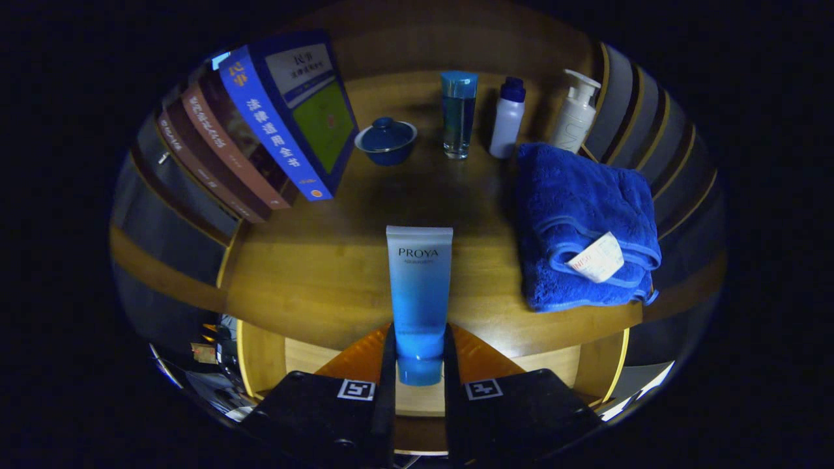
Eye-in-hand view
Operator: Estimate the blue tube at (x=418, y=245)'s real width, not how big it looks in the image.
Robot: approximately 3.1 centimeters
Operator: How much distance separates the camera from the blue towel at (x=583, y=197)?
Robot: approximately 13.1 centimeters
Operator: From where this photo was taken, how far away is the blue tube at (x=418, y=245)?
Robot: approximately 10.5 centimeters
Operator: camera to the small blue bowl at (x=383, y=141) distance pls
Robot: approximately 21.2 centimeters
